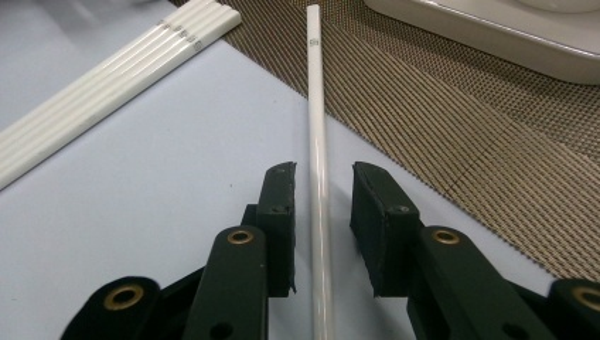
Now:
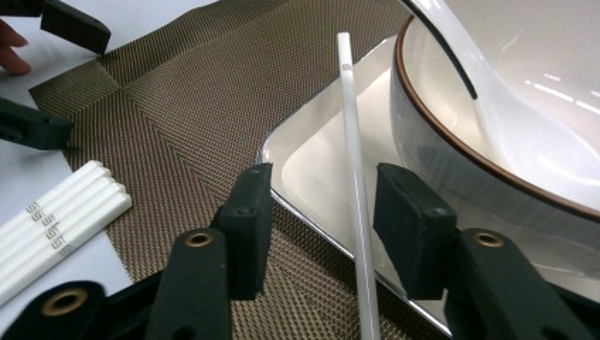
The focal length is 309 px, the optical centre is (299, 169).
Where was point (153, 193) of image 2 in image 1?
[257, 15]
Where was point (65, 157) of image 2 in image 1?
[170, 2]
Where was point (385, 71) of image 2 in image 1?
out of view
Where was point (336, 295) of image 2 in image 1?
[425, 59]
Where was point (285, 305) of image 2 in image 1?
[385, 66]
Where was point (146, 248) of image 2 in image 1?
[262, 45]
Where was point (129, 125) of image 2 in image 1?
out of view
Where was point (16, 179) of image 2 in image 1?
[134, 17]
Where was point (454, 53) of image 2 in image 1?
out of view
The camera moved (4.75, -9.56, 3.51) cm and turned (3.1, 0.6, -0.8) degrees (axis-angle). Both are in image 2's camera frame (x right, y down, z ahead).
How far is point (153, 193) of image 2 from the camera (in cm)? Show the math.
Same point in image 1: (257, 15)
Lens distortion: small
Corrected for the turn = (257, 15) rotated by (-3.1, -0.6, 0.8) degrees = (257, 35)
Parallax in y = 35 − 193 = -158 px
Pixels from centre = 35 − 169 = -134 px
Depth = (focal length × move down − pixels from centre × move ahead) / parallax = (309 × (-9.56) − (-134) × 3.51) / (-158) = (-2954.04 − (-470.34)) / (-158) = -2483.7 / (-158) = 15.7 cm
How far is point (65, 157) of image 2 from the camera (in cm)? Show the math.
Same point in image 1: (170, 2)
Lens distortion: small
Corrected for the turn = (170, 2) rotated by (-3.1, -0.6, 0.8) degrees = (172, 21)
Parallax in y = 21 − 157 = -136 px
Pixels from centre = 21 − 169 = -148 px
Depth = (focal length × move down − pixels from centre × move ahead) / parallax = (309 × (-9.56) − (-148) × 3.51) / (-136) = (-2954.04 − (-519.48)) / (-136) = -2434.56 / (-136) = 17.9 cm
